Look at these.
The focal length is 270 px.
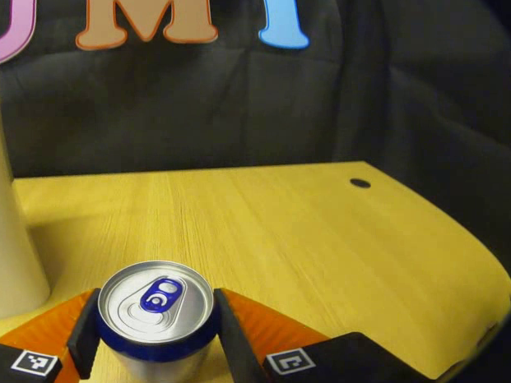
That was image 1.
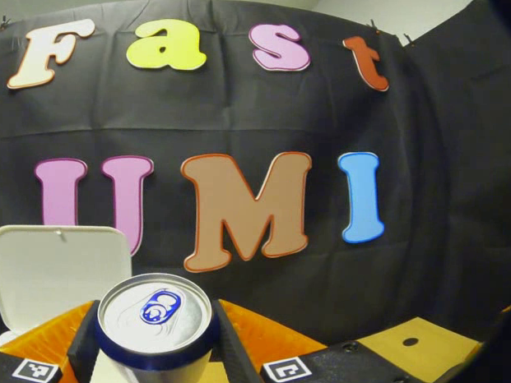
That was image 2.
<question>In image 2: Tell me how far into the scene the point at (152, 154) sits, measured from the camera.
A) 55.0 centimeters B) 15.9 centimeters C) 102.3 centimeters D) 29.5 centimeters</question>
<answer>A</answer>
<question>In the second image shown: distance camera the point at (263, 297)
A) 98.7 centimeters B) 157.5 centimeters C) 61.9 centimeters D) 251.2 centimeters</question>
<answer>C</answer>
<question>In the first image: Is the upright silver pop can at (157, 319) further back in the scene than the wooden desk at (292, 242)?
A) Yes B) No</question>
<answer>B</answer>
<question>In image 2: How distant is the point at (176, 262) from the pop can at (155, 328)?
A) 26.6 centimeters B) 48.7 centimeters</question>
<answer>B</answer>
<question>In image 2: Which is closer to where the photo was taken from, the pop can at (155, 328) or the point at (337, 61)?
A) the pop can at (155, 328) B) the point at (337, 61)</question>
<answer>A</answer>
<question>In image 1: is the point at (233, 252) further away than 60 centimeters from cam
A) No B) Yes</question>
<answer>A</answer>
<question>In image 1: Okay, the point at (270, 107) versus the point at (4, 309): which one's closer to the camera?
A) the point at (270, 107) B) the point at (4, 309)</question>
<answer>B</answer>
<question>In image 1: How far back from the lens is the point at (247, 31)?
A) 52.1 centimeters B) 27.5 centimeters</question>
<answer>A</answer>
